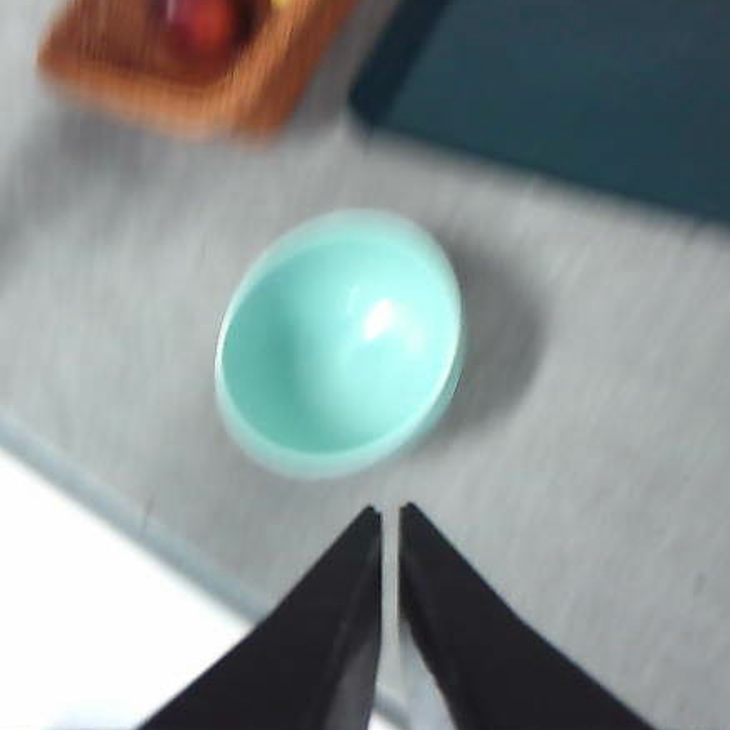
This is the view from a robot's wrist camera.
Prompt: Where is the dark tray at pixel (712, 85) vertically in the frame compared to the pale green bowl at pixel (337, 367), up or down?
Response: up

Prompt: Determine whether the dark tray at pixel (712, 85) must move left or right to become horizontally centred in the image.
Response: left

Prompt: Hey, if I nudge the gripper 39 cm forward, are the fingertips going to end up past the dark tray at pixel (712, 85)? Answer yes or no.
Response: yes

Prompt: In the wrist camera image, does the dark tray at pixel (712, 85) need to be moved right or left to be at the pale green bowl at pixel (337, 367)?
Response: left

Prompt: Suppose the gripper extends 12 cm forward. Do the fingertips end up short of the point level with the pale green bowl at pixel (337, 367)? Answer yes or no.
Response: yes

